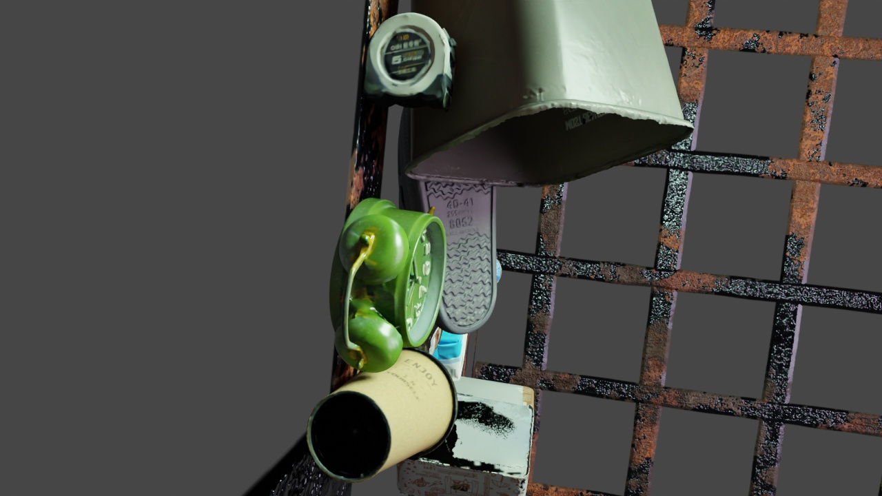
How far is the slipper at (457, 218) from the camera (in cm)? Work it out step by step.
Edges: (403, 110), (466, 333)
Actual span across the view ≈ 23.7 cm
Span in the image = √((466 − 403)² + (333 − 110)²) = 232 px
Focal length ≈ 630 px
Depth = focal length × actual span ÷ span in the image = 630 × 23.7 ÷ 232 = 64.4 cm
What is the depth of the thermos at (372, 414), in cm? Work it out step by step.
Edges: (313, 458), (453, 380)
Actual span across the view ≈ 12.3 cm
Span in the image = √((453 − 313)² + (458 − 380)²) = 160 px
Depth = focal length × actual span ÷ span in the image = 630 × 12.3 ÷ 160 = 48.4 cm
